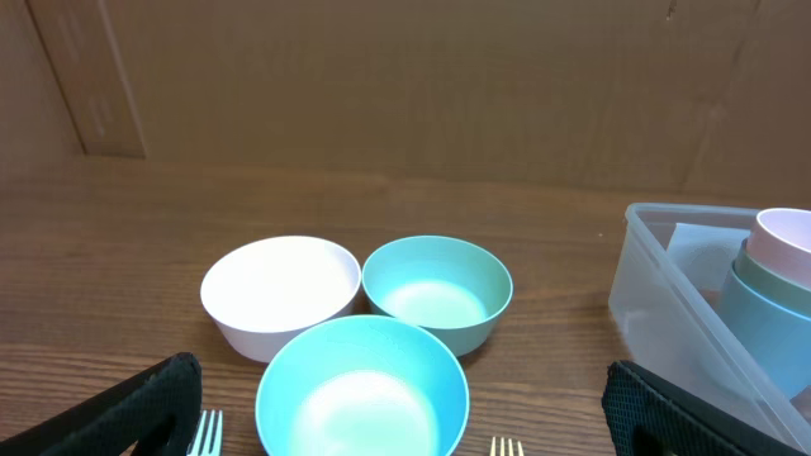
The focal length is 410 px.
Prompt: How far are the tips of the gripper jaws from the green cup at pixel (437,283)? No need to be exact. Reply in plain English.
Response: 29 cm from the fingertips.

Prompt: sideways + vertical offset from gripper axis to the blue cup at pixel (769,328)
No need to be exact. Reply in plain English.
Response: To line the gripper up with the blue cup at pixel (769,328) in its own frame, it should move 23 cm to the right and 10 cm down.

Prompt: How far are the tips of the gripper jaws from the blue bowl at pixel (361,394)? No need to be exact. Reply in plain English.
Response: 20 cm from the fingertips.

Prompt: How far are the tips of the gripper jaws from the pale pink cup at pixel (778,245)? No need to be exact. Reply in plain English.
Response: 27 cm from the fingertips.

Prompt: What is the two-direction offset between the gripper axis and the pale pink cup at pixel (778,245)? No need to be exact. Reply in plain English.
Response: It's 22 cm to the right and 4 cm down in the gripper's frame.

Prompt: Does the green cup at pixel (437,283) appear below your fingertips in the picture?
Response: No.

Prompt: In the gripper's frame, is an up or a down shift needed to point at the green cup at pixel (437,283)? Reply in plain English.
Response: In the gripper's frame, pointing straight at the green cup at pixel (437,283) requires the gripper to move down.

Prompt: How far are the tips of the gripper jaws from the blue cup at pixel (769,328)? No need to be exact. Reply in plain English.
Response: 28 cm from the fingertips.

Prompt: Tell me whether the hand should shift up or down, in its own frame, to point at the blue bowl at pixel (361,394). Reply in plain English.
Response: In the end effector's frame, pointing straight at the blue bowl at pixel (361,394) requires the gripper to move down.

